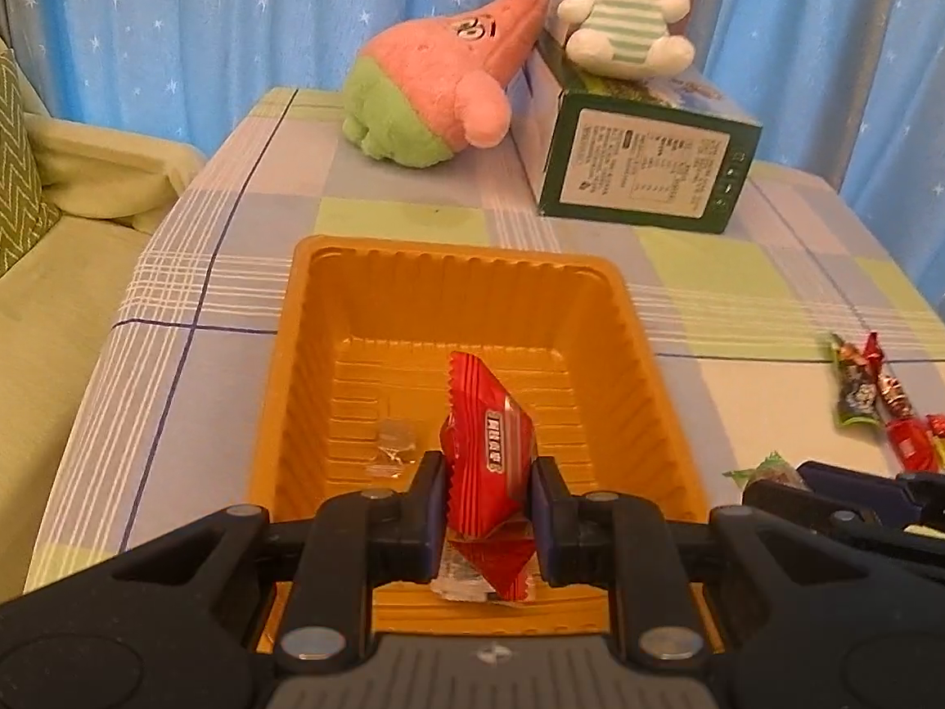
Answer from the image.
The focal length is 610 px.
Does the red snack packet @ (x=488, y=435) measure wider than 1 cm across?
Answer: yes
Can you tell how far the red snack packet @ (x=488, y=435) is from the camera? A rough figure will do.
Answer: The red snack packet @ (x=488, y=435) sits about 15 cm away.
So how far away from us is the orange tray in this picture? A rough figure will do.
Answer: It's 40 cm away.
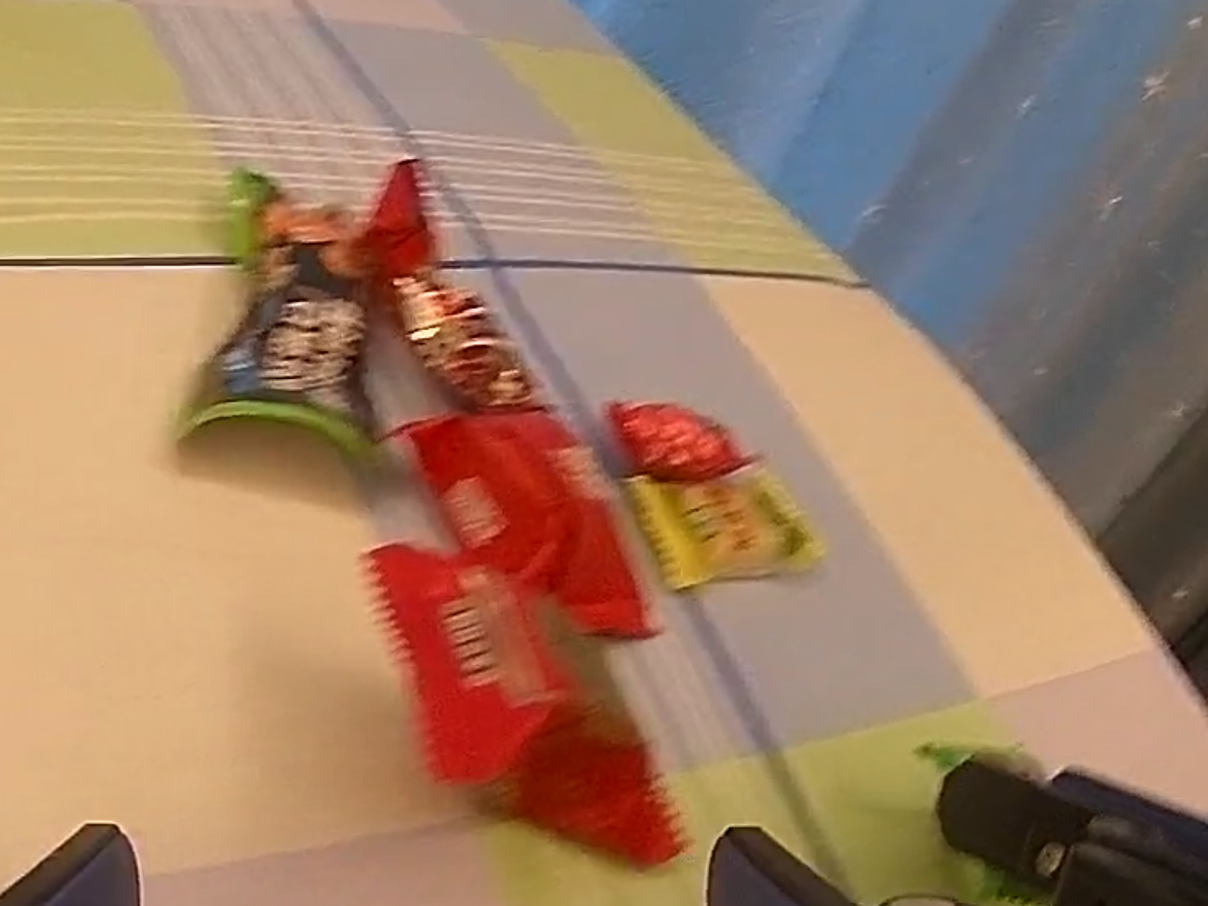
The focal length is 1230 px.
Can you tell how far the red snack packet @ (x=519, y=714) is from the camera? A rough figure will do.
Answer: The red snack packet @ (x=519, y=714) sits about 19 cm away.
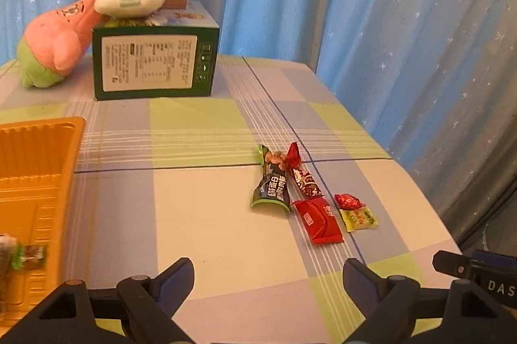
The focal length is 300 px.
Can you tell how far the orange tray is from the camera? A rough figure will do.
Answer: The orange tray sits about 28 cm away.
